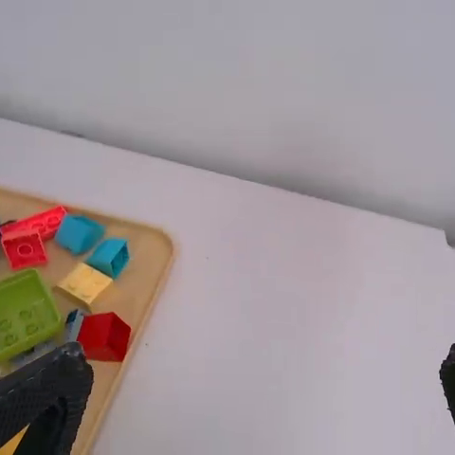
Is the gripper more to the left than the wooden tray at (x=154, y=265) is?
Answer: No.
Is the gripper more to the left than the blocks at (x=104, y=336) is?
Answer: No.
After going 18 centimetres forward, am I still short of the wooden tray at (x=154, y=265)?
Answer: Yes.
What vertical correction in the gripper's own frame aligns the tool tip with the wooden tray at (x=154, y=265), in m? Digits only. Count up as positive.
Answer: -0.132
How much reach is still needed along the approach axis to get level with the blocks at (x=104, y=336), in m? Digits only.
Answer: 0.163
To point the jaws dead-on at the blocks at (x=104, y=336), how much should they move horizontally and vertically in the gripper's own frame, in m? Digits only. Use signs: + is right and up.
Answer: [-0.129, -0.137]
